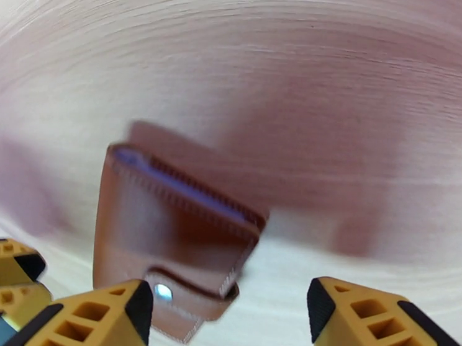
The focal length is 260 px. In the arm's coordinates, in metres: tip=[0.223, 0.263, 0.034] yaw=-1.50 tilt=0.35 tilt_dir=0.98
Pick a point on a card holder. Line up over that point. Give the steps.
Card holder: at (168, 235)
Where the gripper would land: (238, 280)
Gap right in the image ≈ -0.028 m
Gap up in the image ≈ 0.018 m
Image right, in the arm's axes = (cos(yaw), sin(yaw)) = (cos(-1.50), sin(-1.50)) = (0.071, -0.997)
Image up, in the arm's axes = (-sin(yaw), cos(yaw)) = (0.997, 0.071)
Move = gap right × image right + gap up × image up = -0.028 × (0.071, -0.997) + 0.018 × (0.997, 0.071) = (0.016, 0.029) m
New position = tip + move = (0.223, 0.263) + (0.016, 0.029) = (0.239, 0.292) m
Length of the move = √(0.016² + 0.029²) = 0.033 m
Already lined up (within 0.02 m)? 0.033 ≥ 0.02, so no
